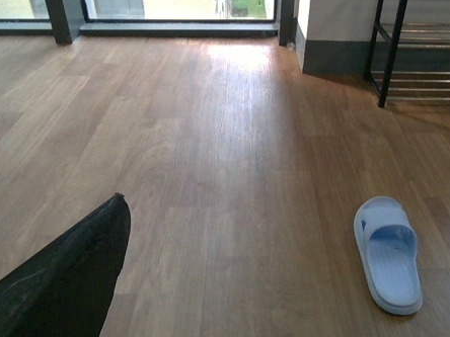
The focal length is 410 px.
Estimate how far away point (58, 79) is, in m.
1.31
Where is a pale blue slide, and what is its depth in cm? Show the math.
Location: (386, 237)
Edges: (375, 198), (406, 314)
Span in pixels = √((406 − 375)² + (314 − 198)²) = 120 px
Physical span ≈ 21.7 cm
Distance = focal length × physical span / span in pixels = 410 × 21.7 / 120 = 74.1 cm
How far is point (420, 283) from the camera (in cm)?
67.8
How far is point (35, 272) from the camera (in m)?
0.07
